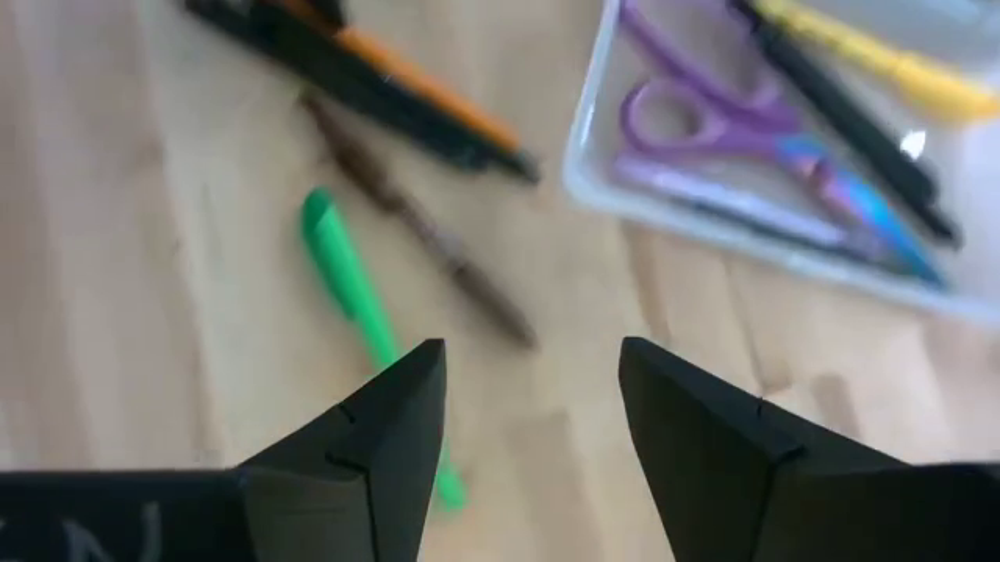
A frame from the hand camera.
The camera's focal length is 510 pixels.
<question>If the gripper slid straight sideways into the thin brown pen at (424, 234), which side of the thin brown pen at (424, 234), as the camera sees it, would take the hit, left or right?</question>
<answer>right</answer>
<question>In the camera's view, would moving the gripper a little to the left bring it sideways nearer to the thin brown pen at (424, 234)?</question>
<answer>yes</answer>
